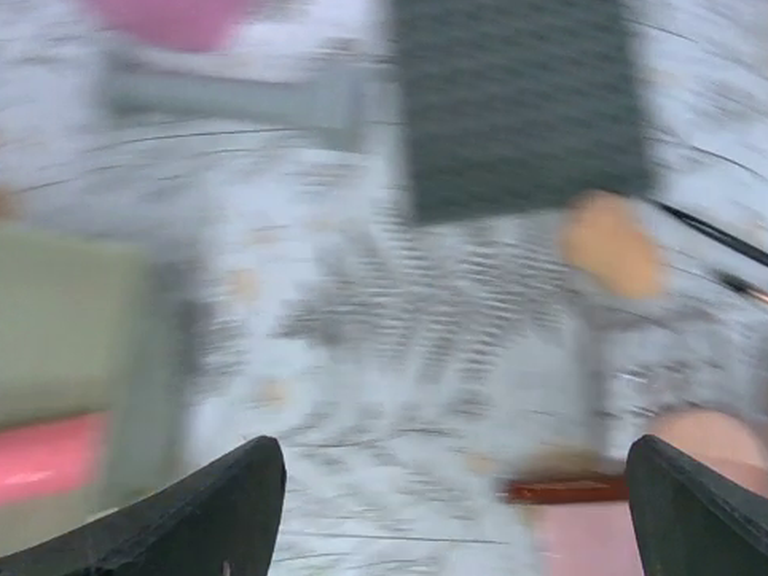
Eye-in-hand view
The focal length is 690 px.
(1) The pink bottle at pixel (7,467), left of the hand or right of it?
Solution: left
(2) The pink bottle at pixel (7,467): still ahead of the fingertips after they advance 20 cm in the direction they face?
Solution: No
